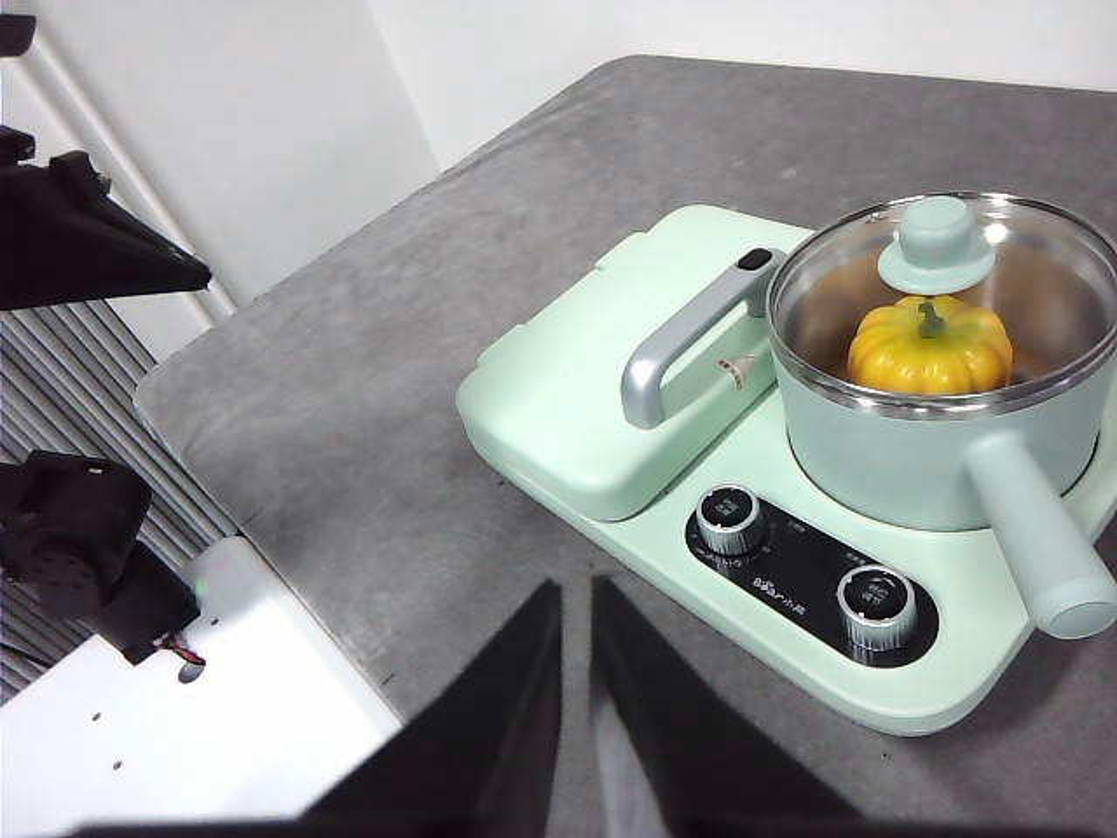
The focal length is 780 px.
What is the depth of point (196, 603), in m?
0.582
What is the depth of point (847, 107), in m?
0.821
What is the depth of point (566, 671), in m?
0.455
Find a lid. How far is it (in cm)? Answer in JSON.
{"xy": [917, 262], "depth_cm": 35.5}
